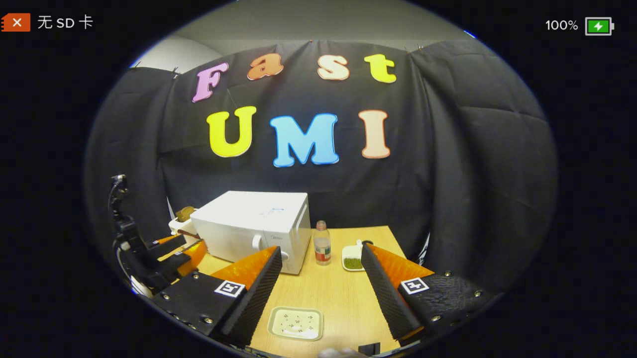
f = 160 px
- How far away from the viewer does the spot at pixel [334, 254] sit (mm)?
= 581
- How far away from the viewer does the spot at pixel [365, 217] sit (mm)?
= 875
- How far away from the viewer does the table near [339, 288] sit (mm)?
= 404
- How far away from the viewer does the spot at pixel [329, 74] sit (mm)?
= 705
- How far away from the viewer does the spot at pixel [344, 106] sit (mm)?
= 753
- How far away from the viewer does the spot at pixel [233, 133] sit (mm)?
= 760
